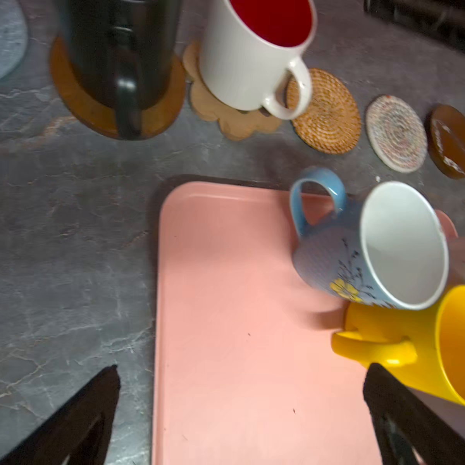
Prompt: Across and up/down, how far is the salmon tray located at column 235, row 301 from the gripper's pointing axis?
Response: 0.4 centimetres to the left, then 7.2 centimetres down

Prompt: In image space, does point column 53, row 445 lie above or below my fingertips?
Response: below

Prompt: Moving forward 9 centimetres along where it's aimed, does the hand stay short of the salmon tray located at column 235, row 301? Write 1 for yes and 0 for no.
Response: 1

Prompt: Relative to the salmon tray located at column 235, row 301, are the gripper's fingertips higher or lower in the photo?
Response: lower

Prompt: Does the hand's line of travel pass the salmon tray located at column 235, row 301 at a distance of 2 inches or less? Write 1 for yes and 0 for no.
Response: 0

